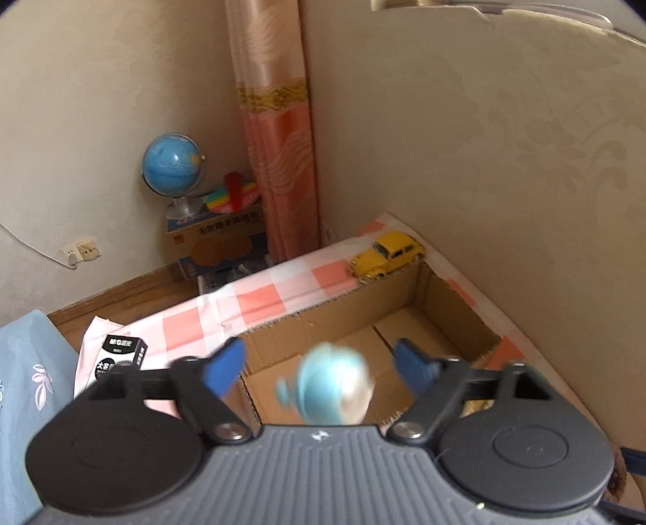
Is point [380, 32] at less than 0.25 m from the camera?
no
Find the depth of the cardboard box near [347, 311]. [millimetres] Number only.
323
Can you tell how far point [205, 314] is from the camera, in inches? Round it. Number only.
15
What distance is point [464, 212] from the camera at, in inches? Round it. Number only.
15
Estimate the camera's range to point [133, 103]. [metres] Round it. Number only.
0.78
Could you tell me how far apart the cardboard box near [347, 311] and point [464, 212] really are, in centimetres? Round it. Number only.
22
